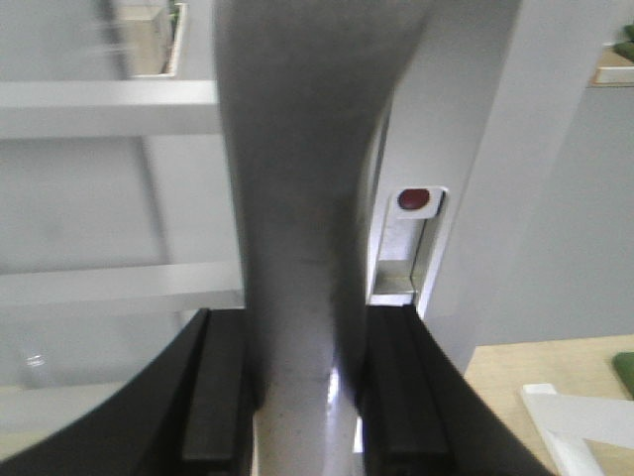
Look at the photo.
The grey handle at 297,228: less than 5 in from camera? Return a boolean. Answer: true
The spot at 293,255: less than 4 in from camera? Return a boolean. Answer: true
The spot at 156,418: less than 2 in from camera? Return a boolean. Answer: false
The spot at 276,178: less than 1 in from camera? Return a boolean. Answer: false
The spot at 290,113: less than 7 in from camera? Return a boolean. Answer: true
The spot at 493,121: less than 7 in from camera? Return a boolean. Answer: false
